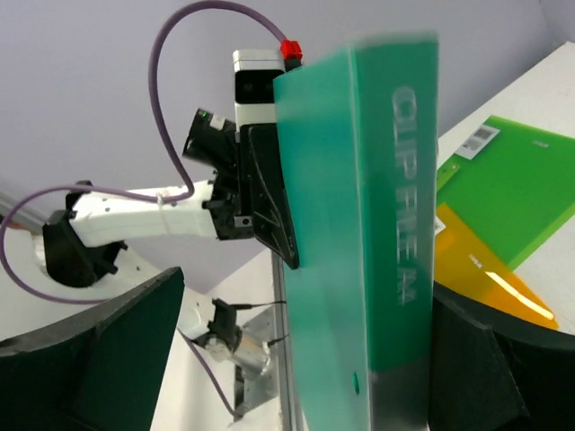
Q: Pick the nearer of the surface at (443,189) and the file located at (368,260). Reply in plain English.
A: The file located at (368,260), it seems.
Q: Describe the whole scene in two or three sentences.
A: A teal box-like file with pale lettering on its spine is held up close to the camera, with dark gripper fingers at the bottom edges of the view. On the left, a white and black robot arm with a purple cable reaches toward the file. Behind it, a green folder and an orange one lie on a white surface.
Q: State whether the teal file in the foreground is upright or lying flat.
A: Upright
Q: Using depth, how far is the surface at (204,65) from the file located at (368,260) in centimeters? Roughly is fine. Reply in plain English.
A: Looks like 63 centimeters.
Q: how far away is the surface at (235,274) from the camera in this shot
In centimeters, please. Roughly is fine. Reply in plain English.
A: Maybe 96 centimeters.
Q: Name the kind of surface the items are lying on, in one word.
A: Table
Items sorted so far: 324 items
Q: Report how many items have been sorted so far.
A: So far, 324 items have been sorted.
